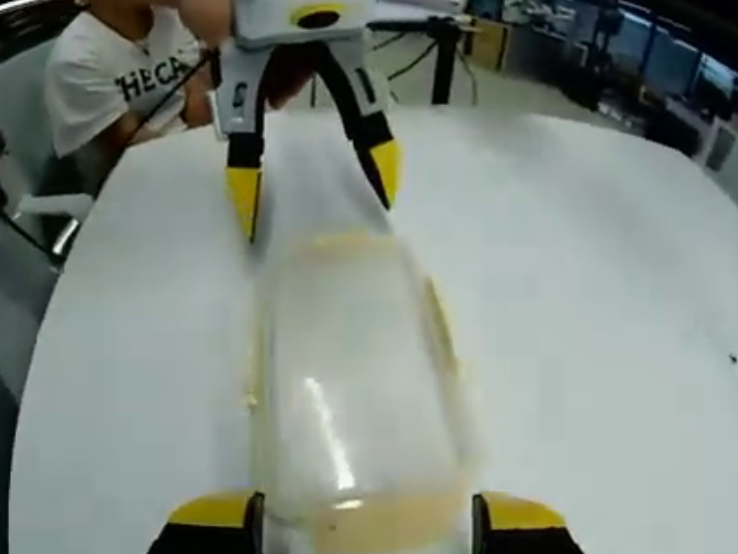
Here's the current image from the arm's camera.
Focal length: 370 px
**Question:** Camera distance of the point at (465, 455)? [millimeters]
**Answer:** approx. 166 millimeters

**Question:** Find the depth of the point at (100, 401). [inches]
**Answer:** approx. 6.8 inches

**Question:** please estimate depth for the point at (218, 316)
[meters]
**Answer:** approx. 0.223 meters

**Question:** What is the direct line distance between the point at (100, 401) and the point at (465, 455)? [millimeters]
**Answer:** approx. 216 millimeters

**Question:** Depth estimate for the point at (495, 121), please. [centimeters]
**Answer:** approx. 51.0 centimeters

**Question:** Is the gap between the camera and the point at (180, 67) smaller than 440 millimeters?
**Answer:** no

